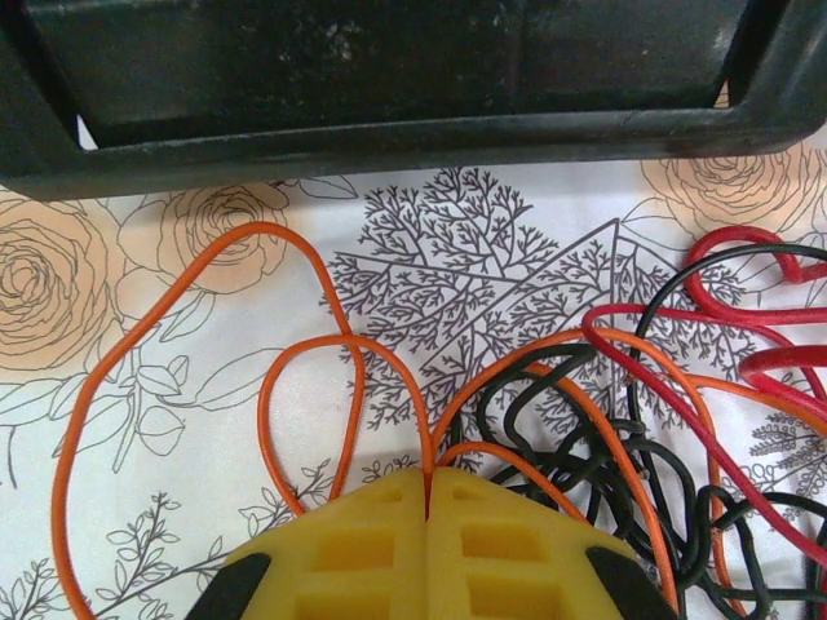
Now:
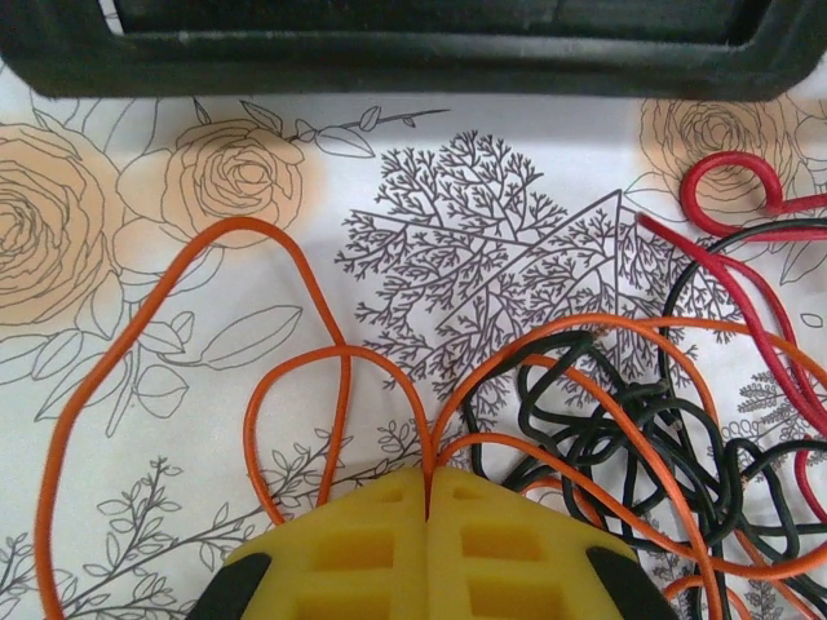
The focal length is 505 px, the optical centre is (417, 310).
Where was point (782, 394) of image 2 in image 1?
[803, 436]
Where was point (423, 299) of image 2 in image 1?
[407, 339]
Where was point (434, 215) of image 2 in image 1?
[418, 253]
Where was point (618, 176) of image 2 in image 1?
[616, 203]
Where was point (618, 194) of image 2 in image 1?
[615, 223]
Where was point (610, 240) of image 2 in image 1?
[605, 273]
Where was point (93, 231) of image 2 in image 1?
[98, 282]
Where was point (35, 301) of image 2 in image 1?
[50, 348]
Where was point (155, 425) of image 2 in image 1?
[156, 462]
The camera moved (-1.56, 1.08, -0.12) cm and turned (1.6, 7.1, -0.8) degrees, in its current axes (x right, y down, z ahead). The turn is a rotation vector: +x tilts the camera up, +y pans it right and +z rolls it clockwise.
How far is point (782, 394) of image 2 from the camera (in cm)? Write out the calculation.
In image 1: (803, 436)
Lens distortion: small
Without the rotation = (803, 436) rotated by (-1.6, -7.1, 0.8) degrees = (713, 445)
Disparity in x = 713 − 782 = -69 px
Pixels from centre = 713 − 417 = 296 px
Depth = (focal length × move right − pixels from centre × move ahead) / disparity = (505 × (-1.56) − 296 × (-0.12)) / (-69) = (-787.8 − (-35.52)) / (-69) = -752.28 / (-69) = 10.9 cm
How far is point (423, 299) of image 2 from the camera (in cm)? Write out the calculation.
In image 1: (407, 339)
Lens distortion: small
Without the rotation = (407, 339) rotated by (-1.6, -7.1, 0.8) degrees = (343, 353)
Disparity in x = 343 − 423 = -80 px
Pixels from centre = 343 − 417 = -74 px
Depth = (focal length × move right − pixels from centre × move ahead) / disparity = (505 × (-1.56) − (-74) × (-0.12)) / (-80) = (-787.8 − 8.88) / (-80) = -796.68 / (-80) = 10.0 cm
